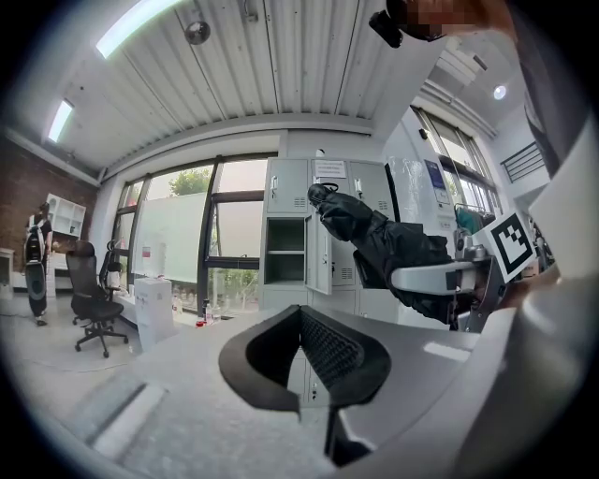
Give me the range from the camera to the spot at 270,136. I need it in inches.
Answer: 60.5 in
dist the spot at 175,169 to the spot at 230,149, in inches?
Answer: 44.6 in
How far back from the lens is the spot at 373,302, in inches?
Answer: 31.2 in
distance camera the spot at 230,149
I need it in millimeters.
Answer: 1685 mm
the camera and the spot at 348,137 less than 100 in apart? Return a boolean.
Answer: true
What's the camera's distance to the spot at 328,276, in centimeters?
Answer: 59.9 cm
